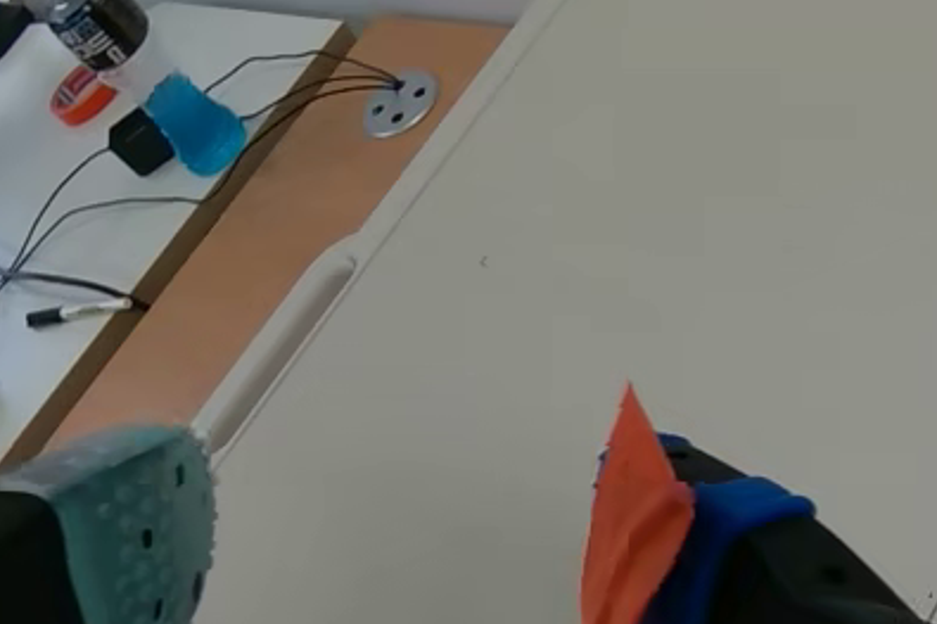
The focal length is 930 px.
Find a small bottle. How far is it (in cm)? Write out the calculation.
Position in the image: (93, 17)
Endpoints: (110, 82), (155, 36)
Span in pixels = √((155 − 110)² + (82 − 36)²) = 64 px
True span ≈ 5.7 cm
Distance = focal length × true span ÷ span in pixels = 930 × 5.7 ÷ 64 = 82.8 cm
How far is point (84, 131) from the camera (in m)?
1.072
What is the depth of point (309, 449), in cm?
36.0
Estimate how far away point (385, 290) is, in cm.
38.3
